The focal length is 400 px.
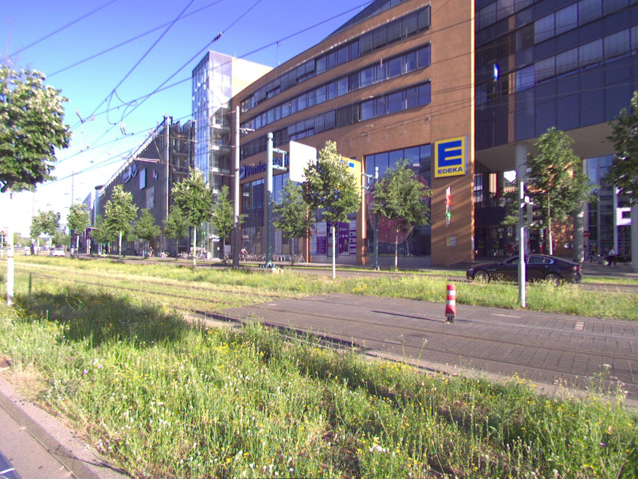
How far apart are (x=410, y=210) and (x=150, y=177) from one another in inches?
2471

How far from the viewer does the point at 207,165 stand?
186 feet

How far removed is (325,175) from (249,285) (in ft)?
19.2

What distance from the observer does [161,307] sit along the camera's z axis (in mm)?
10271

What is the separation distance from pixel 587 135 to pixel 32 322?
36443 millimetres

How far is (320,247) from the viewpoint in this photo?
42998 mm

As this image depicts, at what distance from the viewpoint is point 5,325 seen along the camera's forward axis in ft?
20.4

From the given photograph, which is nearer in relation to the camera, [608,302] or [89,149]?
[608,302]

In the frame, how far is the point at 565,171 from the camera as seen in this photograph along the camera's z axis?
2253 cm

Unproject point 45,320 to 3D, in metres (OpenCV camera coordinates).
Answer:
(-5.25, 1.51, 7.29)

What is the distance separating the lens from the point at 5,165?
7.68 meters

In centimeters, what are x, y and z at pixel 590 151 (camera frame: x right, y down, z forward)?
(2352, -743, 3644)

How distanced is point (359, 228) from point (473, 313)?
28.9 m

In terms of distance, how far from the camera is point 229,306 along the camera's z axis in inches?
440

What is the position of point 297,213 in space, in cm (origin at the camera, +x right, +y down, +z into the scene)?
(-195, -224, 3509)

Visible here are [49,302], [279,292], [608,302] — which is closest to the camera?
[49,302]

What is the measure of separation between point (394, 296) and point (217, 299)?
5.86 metres

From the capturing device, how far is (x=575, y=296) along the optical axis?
12.6m

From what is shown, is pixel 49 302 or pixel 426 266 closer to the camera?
pixel 49 302

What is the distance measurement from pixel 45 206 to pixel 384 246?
40.9 m

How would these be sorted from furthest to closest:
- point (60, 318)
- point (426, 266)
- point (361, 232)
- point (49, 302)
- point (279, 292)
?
point (361, 232), point (426, 266), point (279, 292), point (49, 302), point (60, 318)

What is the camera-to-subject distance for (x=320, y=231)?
43.0 metres
